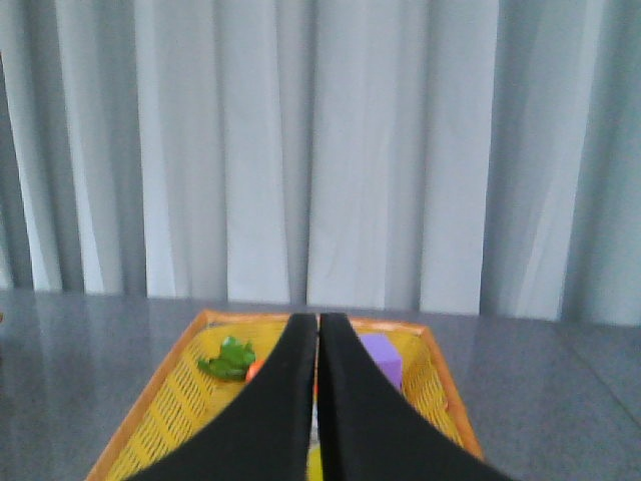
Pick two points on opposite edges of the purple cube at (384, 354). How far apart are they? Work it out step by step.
True span ≈ 6.1 cm
Edges: (369, 333), (401, 377)
Span in the image = √((401 - 369)² + (377 - 333)²) = 54 px
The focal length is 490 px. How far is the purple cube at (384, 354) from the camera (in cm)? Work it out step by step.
Depth = focal length · true span / span in the image = 490 · 6.1 / 54 = 55.4 cm
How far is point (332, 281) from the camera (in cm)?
78.7
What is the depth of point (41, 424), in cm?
50.9
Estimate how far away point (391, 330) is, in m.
0.60
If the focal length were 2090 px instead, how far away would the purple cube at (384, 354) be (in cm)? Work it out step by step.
Depth = focal length · true span / span in the image = 2090 · 6.1 / 54 = 236.1 cm
